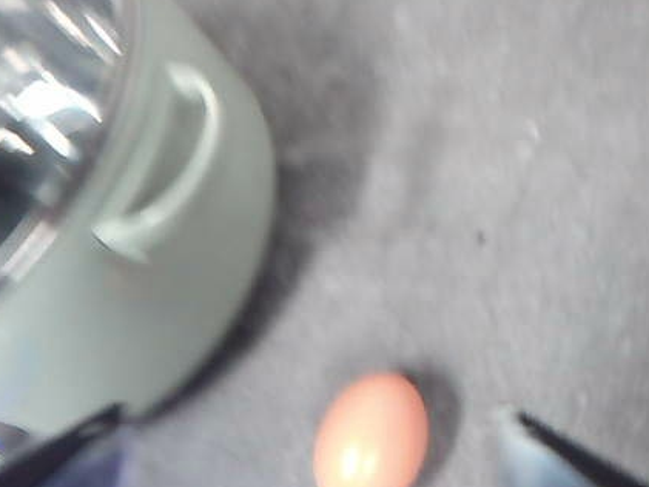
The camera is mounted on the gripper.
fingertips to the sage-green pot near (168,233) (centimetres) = 15
